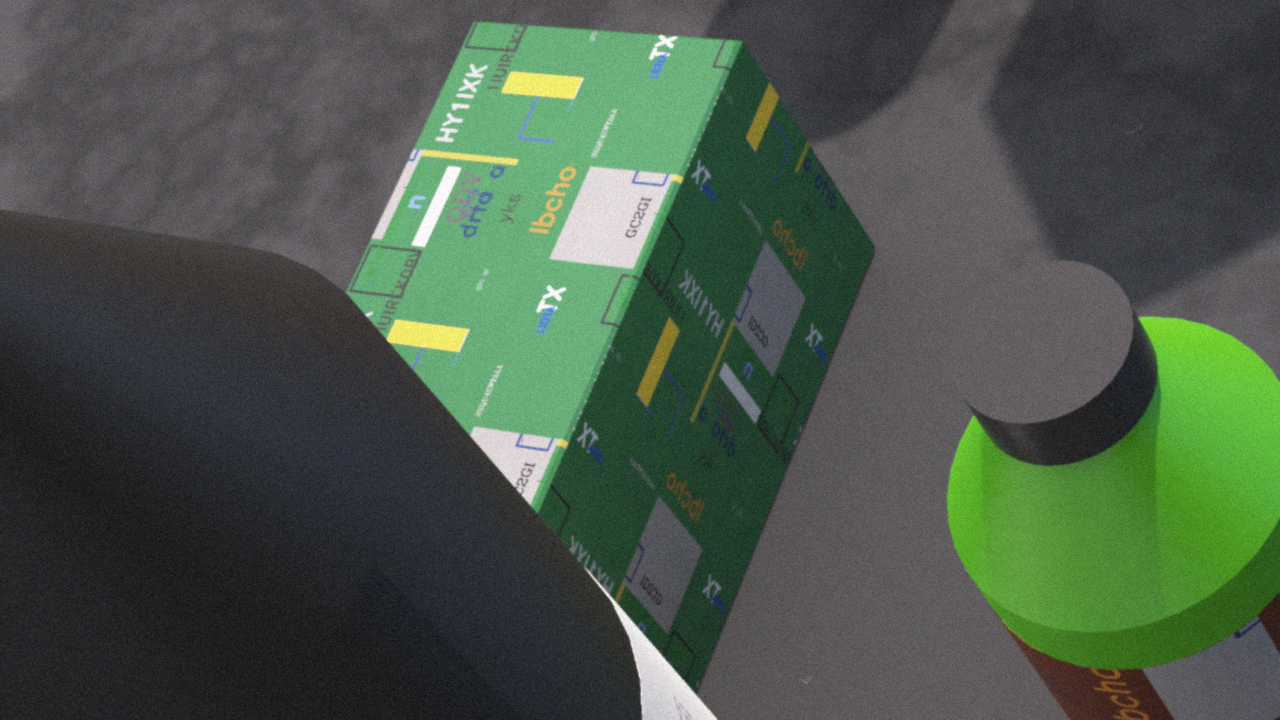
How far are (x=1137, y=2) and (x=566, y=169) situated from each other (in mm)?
142

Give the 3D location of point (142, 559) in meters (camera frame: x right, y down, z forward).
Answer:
(-0.061, 0.024, 0.429)

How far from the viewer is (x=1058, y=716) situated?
0.663 meters

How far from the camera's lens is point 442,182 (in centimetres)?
69.9

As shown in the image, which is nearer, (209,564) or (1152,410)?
(209,564)

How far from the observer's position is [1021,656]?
26.51 inches

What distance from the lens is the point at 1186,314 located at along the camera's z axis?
700 millimetres

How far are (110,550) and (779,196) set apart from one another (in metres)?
0.299

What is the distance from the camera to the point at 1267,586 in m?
0.563

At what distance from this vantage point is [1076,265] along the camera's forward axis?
1.803 ft

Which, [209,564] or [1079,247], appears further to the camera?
[1079,247]

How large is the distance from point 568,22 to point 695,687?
7.43 inches

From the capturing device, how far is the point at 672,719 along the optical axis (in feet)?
1.711

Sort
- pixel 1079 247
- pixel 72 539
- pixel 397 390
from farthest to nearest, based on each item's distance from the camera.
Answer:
pixel 1079 247, pixel 397 390, pixel 72 539

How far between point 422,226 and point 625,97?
4.8 cm

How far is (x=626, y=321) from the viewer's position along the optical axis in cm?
66.2

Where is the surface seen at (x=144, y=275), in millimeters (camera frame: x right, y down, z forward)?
(-62, -11, 440)

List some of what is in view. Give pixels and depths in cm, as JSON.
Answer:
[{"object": "bottle", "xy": [1120, 498], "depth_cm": 55.0}]
